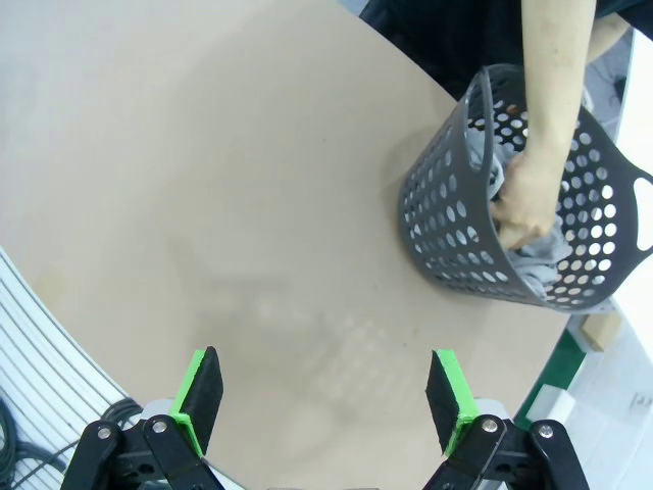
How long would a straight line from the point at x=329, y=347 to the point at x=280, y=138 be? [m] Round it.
Roughly 0.26 meters.

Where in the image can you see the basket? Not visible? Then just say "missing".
x=450, y=204

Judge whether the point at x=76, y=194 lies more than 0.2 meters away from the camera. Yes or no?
Yes

